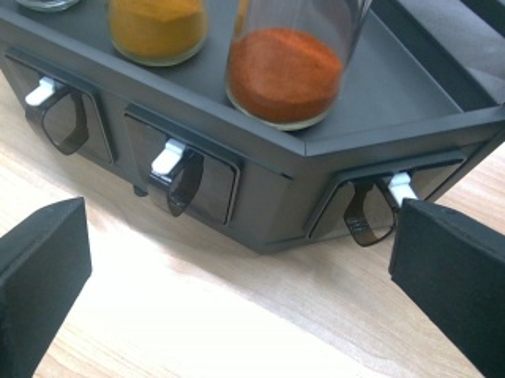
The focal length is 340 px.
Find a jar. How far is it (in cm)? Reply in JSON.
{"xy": [294, 35], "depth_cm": 14.3}
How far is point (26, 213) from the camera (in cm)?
28.8
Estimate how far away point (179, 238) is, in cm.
28.2
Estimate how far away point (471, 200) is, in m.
0.313
